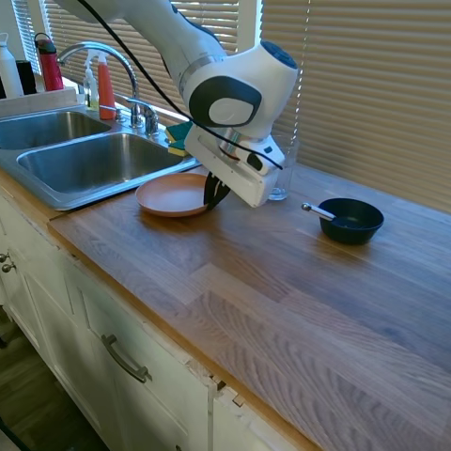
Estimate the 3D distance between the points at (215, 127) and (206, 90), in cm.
6.0
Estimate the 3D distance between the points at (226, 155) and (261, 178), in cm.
7.6
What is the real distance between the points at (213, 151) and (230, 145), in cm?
7.1
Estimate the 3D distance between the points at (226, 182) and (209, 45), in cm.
24.1
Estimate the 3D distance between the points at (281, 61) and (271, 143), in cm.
15.0
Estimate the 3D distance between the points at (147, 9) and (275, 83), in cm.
20.3
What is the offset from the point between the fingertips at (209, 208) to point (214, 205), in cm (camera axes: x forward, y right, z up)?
-2.8, 1.2, 0.4
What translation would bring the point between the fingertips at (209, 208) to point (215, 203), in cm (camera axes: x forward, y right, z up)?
-3.5, 1.4, 0.8
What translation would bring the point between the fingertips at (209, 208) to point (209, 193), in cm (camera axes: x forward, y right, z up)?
-3.7, 0.2, 2.9
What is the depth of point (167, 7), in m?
0.51
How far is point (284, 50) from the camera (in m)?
0.55
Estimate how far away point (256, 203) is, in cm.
66.8
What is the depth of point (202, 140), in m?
0.70
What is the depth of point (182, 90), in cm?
54.0
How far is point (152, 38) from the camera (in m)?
0.54
